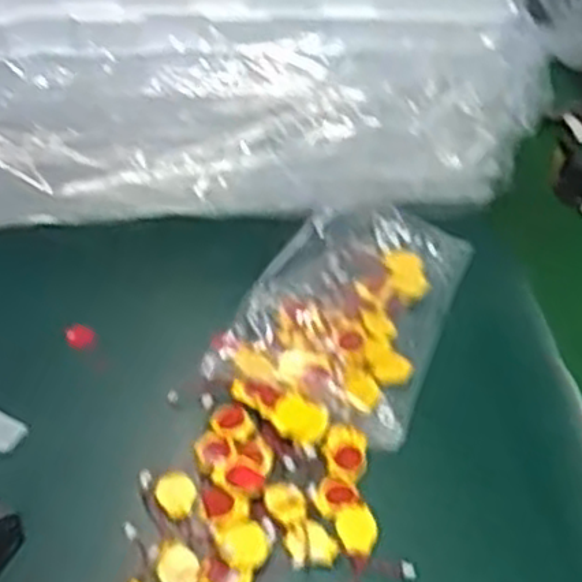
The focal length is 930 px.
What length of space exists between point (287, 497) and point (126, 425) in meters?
0.103

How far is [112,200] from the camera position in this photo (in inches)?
23.96

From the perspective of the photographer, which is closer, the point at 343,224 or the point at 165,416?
the point at 165,416

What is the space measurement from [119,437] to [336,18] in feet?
0.920

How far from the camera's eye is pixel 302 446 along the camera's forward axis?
49.1cm

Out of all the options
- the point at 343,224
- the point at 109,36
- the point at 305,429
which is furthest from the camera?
the point at 343,224

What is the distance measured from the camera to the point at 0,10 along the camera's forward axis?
21.36 inches

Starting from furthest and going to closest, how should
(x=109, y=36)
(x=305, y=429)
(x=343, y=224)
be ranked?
1. (x=343, y=224)
2. (x=109, y=36)
3. (x=305, y=429)

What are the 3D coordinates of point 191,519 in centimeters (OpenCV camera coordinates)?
(-4.9, 11.3, 46.3)

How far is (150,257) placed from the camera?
61.7cm

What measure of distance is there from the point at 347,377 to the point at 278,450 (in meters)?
0.061

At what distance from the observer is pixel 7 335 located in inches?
21.47

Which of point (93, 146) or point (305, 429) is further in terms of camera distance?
point (93, 146)

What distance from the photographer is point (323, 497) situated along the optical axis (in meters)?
0.474

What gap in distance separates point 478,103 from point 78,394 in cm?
30.3

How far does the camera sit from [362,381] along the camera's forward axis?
527 mm

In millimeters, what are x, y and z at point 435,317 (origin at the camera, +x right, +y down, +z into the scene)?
(87, 16, 570)

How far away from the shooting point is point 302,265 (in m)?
0.585

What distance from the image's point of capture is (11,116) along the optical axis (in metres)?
0.555

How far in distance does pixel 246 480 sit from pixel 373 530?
68 mm

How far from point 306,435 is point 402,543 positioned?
2.89 inches

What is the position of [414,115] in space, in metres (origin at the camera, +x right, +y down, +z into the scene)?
(0.079, -0.112, 0.597)

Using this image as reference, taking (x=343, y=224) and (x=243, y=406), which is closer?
(x=243, y=406)
